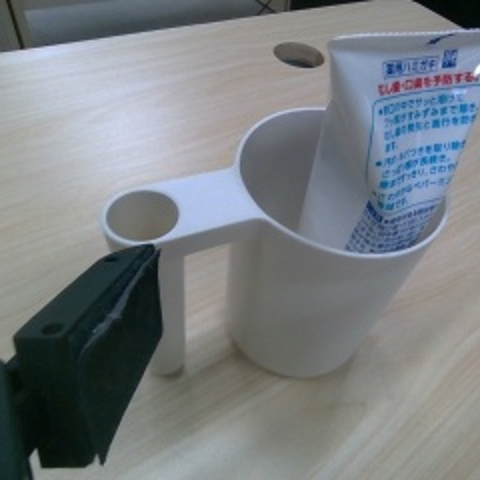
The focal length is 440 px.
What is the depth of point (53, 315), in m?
0.068
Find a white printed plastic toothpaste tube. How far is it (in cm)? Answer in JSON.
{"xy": [413, 79], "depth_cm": 11.5}
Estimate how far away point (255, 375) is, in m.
0.200
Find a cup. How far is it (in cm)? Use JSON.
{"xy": [309, 291], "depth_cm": 14.4}
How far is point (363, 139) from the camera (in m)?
0.116
